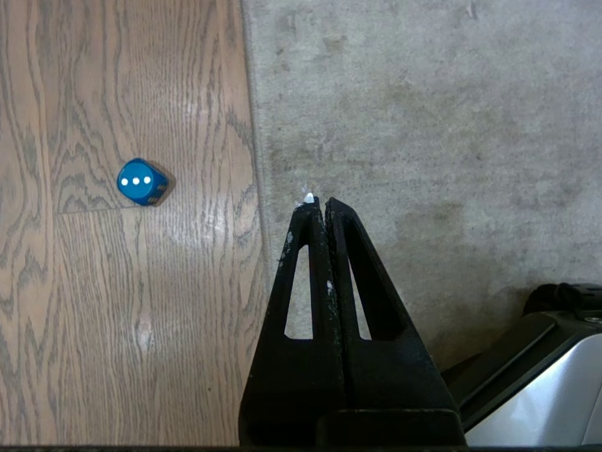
Compute the depth of the die at (142, 181) in camera coordinates. Report lengths in cm.
approximately 51.1 cm
How far is the surface at (364, 75) from me, looking through this camera, in cm?
approximately 56.4 cm
Depth estimate for the surface at (478, 311), please. Report lengths in cm.
approximately 56.6 cm
Work out whether the surface at (318, 68) or the surface at (522, 336) is the more distant one.
the surface at (318, 68)
What distance separates the surface at (232, 119) from the camera, in cm?
approximately 56.5 cm
Please verify whether the lens is less than 40 cm from the surface at (156, 422).
no
